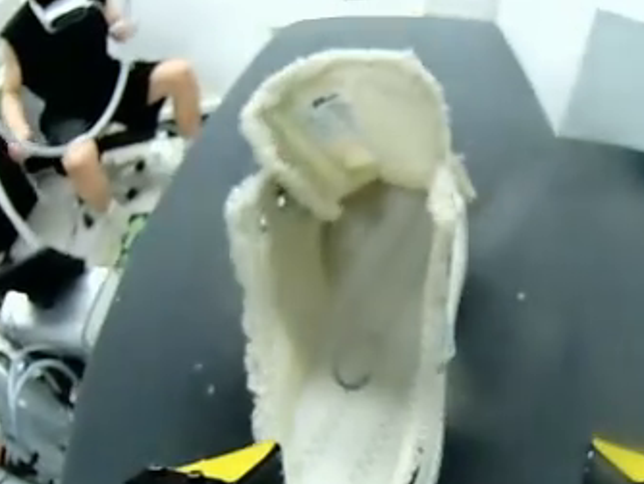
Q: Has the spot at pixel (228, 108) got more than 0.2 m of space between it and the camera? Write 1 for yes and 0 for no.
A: 1
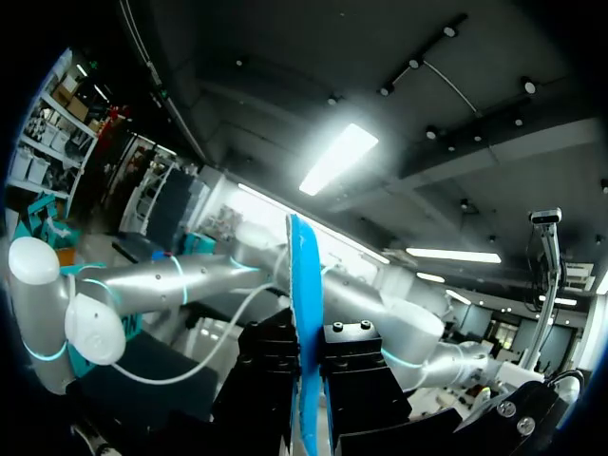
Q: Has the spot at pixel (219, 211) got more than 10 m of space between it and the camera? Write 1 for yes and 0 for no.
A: 0
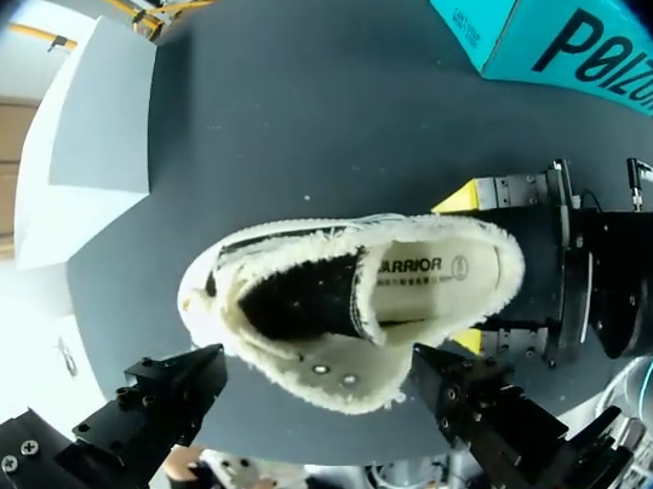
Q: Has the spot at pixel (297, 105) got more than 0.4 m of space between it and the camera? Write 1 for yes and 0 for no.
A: 0
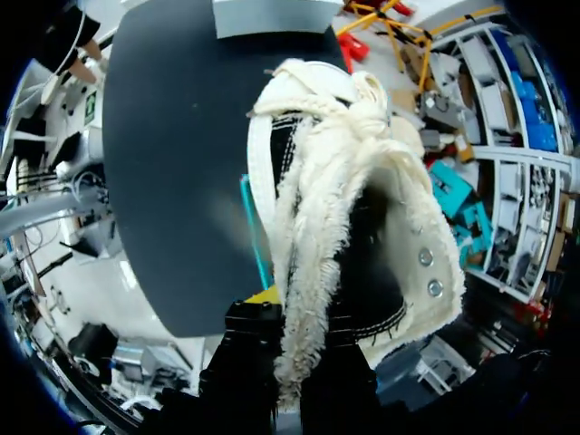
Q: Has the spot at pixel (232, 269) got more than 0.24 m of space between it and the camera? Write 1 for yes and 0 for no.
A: 1
